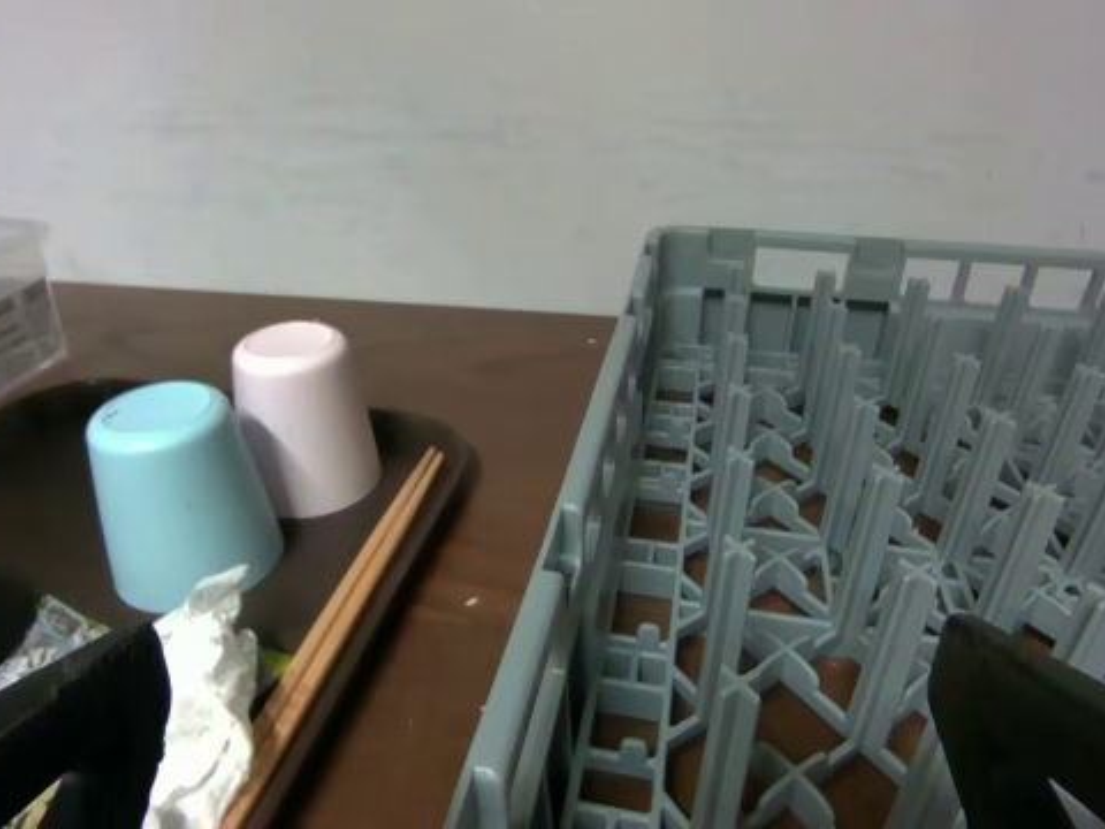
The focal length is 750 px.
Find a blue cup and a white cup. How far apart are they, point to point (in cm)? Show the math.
Blue cup: pixel (187, 521), depth ≈ 31.5 cm
White cup: pixel (295, 383), depth ≈ 35.6 cm
Offset across the image ≈ 6.8 cm
Depth offset = 35.6 − 31.5 = 4.1 cm
Distance = √(offset across the image² + depth offset²) = √(6.8² + 4.1²) = 7.9 cm
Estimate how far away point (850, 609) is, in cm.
29.6
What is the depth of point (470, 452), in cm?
43.2
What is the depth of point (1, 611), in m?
0.329
